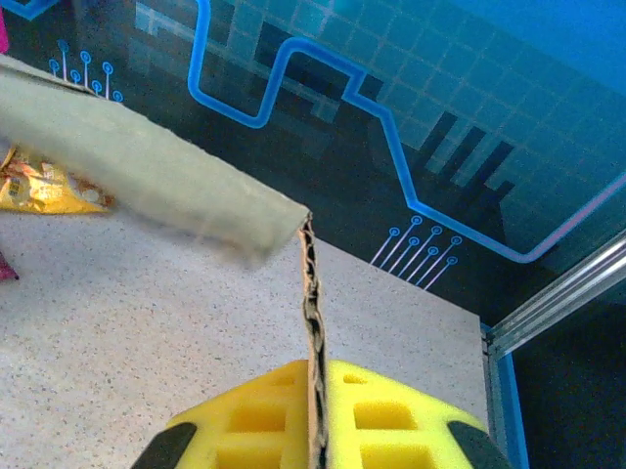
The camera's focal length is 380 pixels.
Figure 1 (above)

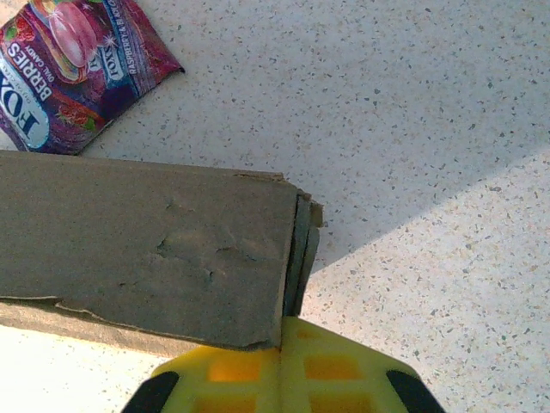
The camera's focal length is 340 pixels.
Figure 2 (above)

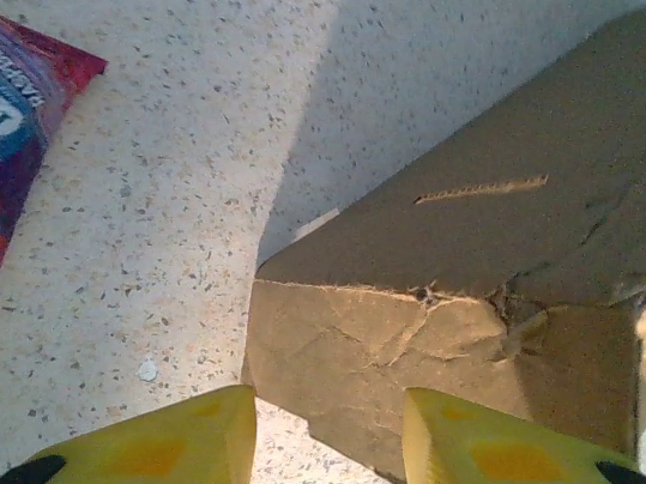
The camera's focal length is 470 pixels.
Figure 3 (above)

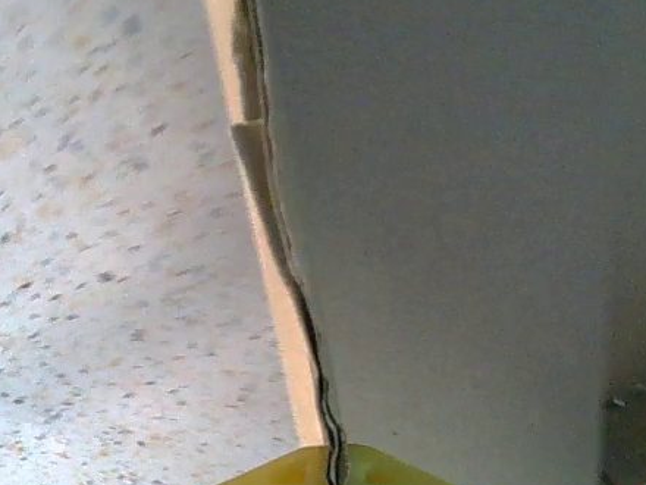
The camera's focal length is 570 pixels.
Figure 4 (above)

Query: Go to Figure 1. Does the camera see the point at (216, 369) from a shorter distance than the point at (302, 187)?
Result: yes
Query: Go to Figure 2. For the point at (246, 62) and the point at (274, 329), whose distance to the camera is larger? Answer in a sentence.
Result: The point at (246, 62) is further.
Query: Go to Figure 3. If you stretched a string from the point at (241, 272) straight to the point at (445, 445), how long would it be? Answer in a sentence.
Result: That's roughly 0.150 metres.
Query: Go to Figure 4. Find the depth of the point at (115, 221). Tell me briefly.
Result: About 0.175 metres.
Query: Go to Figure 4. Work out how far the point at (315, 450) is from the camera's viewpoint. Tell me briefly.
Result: About 0.086 metres from the camera.
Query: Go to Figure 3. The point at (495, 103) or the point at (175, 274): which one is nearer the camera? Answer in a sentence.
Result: The point at (175, 274) is in front.
